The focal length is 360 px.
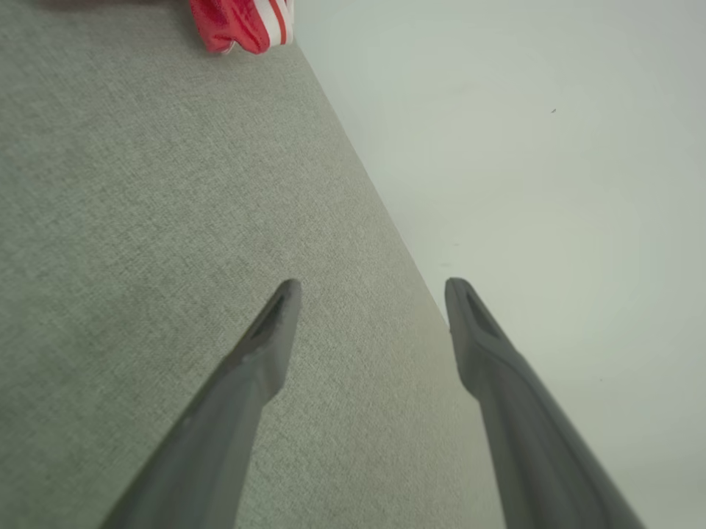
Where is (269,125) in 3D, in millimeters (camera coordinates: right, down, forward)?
(-58, -97, 252)

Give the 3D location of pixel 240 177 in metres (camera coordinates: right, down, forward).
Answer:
(-0.064, -0.050, 0.208)

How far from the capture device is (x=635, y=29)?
45.3 cm

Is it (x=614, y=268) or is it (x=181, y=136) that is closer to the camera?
(x=181, y=136)

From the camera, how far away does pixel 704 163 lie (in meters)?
0.504

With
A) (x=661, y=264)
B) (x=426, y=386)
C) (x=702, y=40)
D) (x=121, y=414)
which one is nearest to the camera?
(x=121, y=414)

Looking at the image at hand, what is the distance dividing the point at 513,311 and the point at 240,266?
636 millimetres

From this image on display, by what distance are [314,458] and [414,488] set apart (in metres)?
0.117

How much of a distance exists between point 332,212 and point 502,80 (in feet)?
1.309

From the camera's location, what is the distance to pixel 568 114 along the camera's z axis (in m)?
0.517

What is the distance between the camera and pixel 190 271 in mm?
161

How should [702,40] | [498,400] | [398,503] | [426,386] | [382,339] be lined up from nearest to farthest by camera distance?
[498,400] < [398,503] < [382,339] < [426,386] < [702,40]

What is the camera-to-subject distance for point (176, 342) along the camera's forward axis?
0.146 meters

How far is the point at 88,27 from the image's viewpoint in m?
0.156

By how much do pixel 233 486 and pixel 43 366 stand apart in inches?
3.43

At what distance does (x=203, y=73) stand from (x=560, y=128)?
1.709 ft

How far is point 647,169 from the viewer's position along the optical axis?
0.526 metres

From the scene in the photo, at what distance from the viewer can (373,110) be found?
566mm

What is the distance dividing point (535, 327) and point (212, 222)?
695 mm

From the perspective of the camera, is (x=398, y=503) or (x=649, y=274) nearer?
(x=398, y=503)

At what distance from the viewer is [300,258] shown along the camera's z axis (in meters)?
0.228

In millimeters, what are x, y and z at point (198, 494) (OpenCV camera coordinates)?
(-25, 37, 55)

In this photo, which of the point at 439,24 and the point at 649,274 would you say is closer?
the point at 439,24
